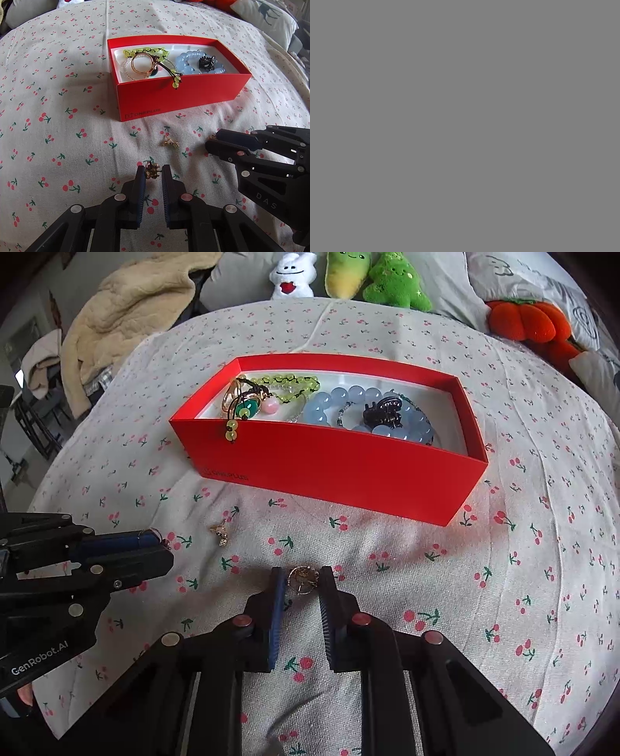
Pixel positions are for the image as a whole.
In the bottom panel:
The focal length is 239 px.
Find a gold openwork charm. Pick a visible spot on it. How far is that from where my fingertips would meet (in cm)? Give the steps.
Where the fingertips would meet: at (305, 579), depth ≈ 12.9 cm
Gold openwork charm: at (303, 580), depth ≈ 12.3 cm
Forward = object depth − fingertip depth = 12.3 − 12.9 = -0.6 cm
Right of the fingertips ≈ -0.1 cm
Down from the fingertips ≈ -0.1 cm
Distance = √(forward² + right² + down²) = √((-0.6)² + (-0.1)² + (-0.1)²) = 0.6 cm
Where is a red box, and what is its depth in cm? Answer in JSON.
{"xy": [349, 469], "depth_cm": 11.8}
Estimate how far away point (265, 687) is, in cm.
9.2
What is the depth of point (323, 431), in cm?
10.3
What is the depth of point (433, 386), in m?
0.138
